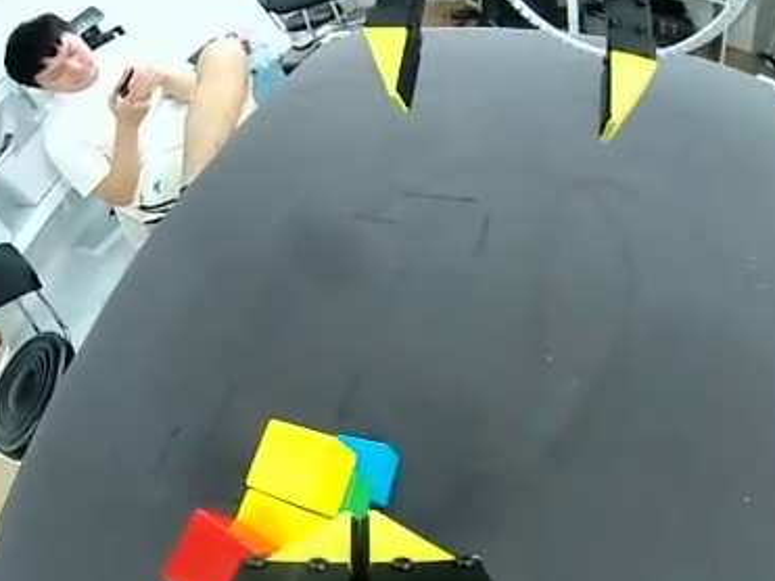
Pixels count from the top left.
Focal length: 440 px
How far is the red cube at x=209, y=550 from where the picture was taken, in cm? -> The depth is 12.8 centimeters.
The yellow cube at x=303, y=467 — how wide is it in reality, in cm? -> I'd say 4.0 centimeters.
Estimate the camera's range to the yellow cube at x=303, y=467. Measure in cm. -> 16.5 centimeters from the camera.
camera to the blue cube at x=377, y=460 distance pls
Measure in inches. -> I'd say 8.8 inches.
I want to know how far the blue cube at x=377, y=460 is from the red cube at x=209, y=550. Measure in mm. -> Roughly 111 millimeters in a straight line.
